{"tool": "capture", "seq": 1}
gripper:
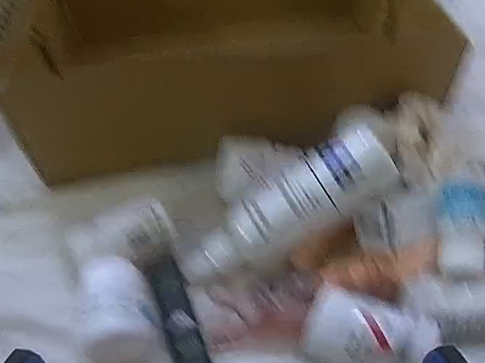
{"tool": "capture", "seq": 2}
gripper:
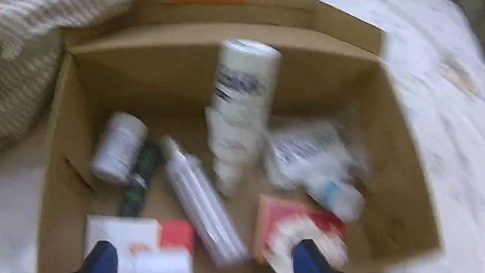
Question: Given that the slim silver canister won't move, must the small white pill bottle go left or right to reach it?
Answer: right

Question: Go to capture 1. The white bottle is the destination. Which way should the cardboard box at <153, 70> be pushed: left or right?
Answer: right

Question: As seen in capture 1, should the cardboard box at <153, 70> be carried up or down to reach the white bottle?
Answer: down

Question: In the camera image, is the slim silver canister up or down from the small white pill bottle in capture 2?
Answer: down

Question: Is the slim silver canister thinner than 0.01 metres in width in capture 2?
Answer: no

